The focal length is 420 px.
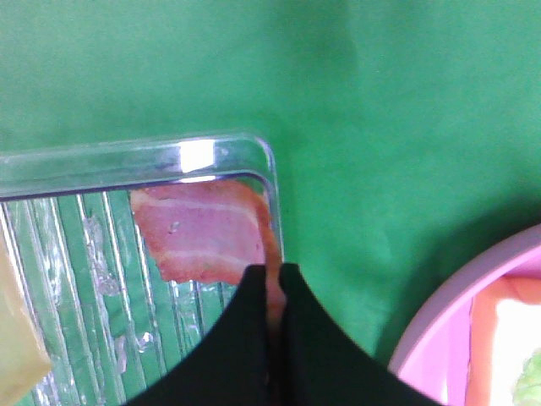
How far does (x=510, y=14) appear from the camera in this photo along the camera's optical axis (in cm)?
16.8

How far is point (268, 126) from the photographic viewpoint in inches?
6.90

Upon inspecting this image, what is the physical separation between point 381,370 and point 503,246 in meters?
0.126

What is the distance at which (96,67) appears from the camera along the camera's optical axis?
16.8 cm

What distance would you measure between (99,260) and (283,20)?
13.0 cm

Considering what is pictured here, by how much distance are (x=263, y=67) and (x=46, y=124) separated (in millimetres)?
92

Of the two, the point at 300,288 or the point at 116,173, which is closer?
the point at 300,288

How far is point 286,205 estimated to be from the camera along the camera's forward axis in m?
0.184

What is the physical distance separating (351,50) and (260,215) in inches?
3.05

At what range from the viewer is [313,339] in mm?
79

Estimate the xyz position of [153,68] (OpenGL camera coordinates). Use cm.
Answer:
(-4.6, 4.6, -16.9)

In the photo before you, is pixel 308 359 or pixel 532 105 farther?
pixel 532 105

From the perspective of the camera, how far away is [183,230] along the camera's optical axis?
0.594ft

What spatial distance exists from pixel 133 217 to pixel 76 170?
0.101 ft

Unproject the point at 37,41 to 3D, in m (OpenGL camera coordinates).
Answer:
(-0.091, 0.056, -0.165)

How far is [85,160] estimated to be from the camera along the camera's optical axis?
176 mm

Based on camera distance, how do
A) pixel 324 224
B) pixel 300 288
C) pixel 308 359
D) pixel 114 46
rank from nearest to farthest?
1. pixel 308 359
2. pixel 300 288
3. pixel 114 46
4. pixel 324 224

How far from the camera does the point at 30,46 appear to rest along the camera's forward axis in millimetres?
165

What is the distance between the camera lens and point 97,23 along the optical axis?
164mm

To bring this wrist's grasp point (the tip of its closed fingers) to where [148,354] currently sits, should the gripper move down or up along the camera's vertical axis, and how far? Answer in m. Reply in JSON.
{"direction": "down", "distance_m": 0.049}

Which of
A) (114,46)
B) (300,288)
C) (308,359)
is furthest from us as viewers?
(114,46)

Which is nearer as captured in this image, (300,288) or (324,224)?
(300,288)

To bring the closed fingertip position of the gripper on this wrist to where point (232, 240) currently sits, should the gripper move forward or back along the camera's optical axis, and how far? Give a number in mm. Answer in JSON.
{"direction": "forward", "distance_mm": 61}

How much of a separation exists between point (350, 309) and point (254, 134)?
0.308ft

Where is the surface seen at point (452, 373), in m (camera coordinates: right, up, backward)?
(0.088, -0.090, -0.202)

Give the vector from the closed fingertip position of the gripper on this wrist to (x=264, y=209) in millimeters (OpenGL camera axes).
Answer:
(-2, 21, -59)

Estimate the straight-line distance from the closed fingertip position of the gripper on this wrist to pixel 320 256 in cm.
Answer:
7.3
